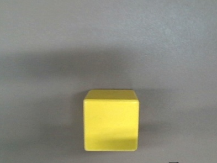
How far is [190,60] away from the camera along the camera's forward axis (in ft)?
0.741

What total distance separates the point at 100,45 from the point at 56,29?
4.8cm

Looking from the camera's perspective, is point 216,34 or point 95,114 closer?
point 95,114

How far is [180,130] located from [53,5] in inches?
7.55

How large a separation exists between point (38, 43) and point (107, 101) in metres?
0.099

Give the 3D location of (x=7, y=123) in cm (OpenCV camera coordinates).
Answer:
(-11.2, 4.7, 24.3)

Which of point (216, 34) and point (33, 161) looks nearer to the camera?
point (216, 34)

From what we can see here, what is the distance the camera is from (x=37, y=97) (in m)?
0.237

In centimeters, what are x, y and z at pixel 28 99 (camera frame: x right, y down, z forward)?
(-8.8, 2.0, 23.8)

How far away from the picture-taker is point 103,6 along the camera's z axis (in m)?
0.220

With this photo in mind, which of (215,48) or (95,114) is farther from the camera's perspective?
(215,48)

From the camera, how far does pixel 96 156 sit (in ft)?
0.807

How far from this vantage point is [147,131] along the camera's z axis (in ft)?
0.787

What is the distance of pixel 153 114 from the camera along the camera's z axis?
236mm

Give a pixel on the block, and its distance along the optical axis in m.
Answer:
(110, 120), 0.194 m

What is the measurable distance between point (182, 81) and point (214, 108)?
0.049m

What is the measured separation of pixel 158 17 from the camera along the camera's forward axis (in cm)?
22.0

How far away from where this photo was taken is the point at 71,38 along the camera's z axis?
0.226m
